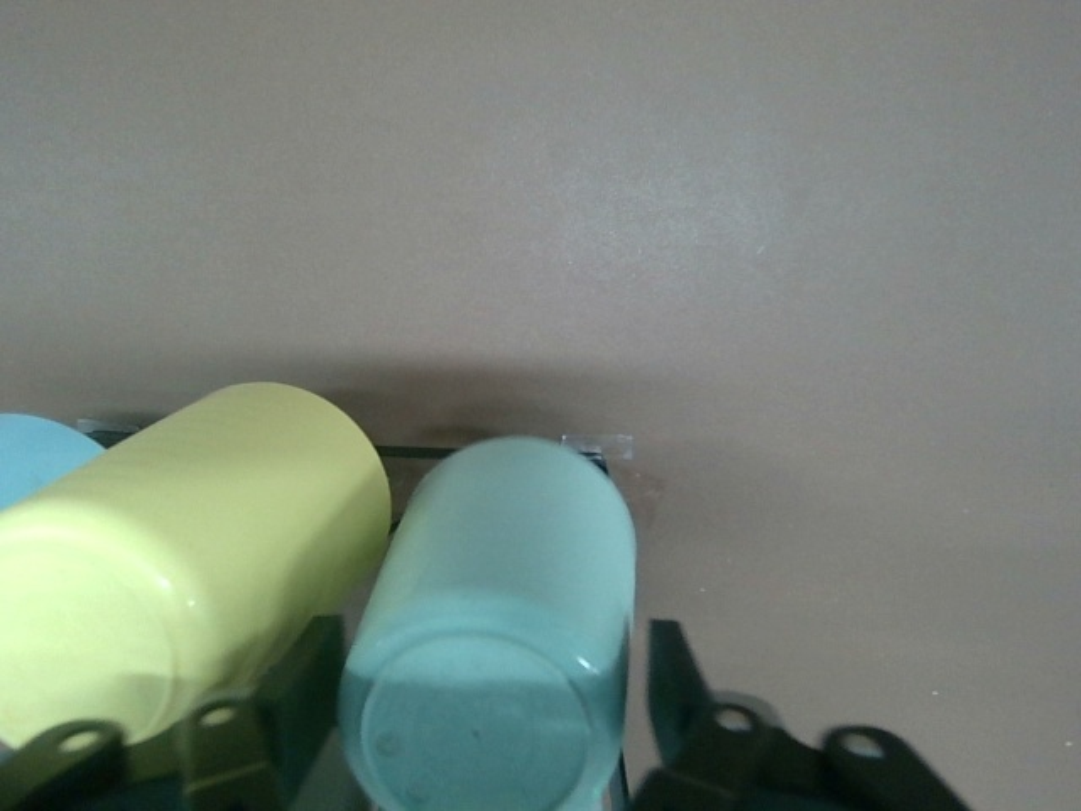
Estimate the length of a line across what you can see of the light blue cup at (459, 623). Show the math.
Actual size ≈ 5.5 cm
Edge pixels: (365, 616), (627, 637)
Size in pixels = √((627 − 365)² + (637 − 616)²) = 263 px
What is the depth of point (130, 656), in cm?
12.1
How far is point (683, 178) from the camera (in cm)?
26.3
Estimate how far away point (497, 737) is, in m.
0.125
